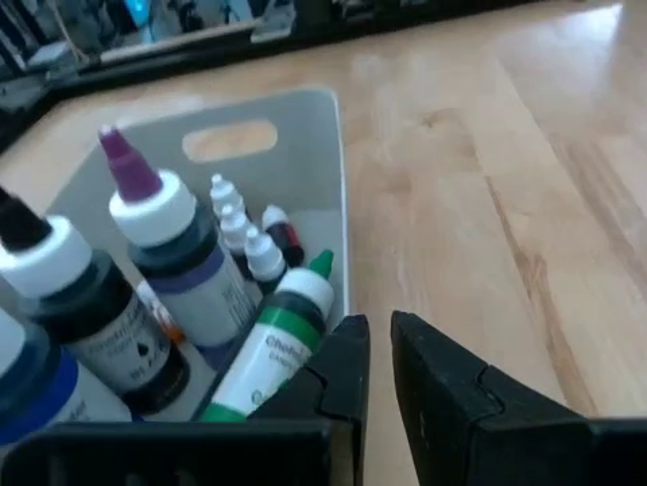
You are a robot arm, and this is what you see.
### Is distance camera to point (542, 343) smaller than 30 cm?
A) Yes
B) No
A

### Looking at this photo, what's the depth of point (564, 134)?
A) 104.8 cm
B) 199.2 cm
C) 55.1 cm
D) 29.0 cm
D

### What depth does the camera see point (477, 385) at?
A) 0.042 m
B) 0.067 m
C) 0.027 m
B

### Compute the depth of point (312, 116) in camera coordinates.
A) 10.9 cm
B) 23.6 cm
B

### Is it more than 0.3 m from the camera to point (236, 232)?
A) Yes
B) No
B

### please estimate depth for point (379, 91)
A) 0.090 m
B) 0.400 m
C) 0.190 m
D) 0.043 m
B

